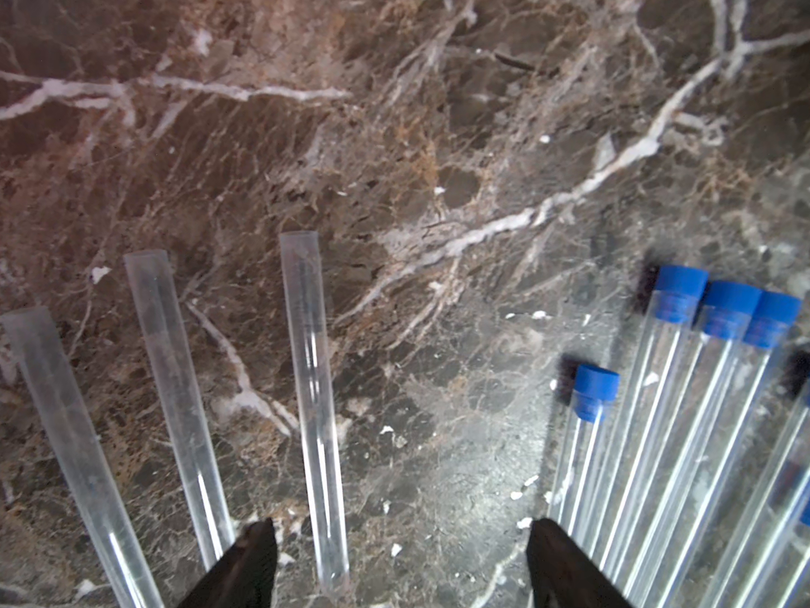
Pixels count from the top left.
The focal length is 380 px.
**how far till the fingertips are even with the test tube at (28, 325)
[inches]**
Around 3.4 in

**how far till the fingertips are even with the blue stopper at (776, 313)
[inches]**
Around 2.7 in

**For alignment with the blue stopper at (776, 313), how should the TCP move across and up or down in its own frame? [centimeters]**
Right by 14.5 cm, then up by 2.6 cm

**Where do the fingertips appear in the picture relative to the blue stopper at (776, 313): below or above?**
Below

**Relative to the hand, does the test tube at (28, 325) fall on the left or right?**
Left

